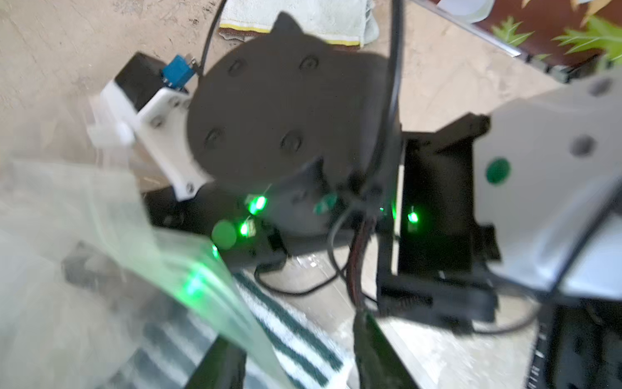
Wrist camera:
Looking through the camera, the surface at column 505, row 246 is about 103 millimetres away.
Between the surface at column 227, row 28 and the surface at column 138, row 130, the one that comes first in depth is the surface at column 138, row 130.
The surface at column 551, row 256 lies at roughly 92 millimetres from the camera.
The photo places the surface at column 248, row 67 at a depth of 92 millimetres.
The z-distance from the camera to the surface at column 570, row 264 is 86 millimetres.
The range from the camera to the surface at column 351, row 58 is 85 millimetres.
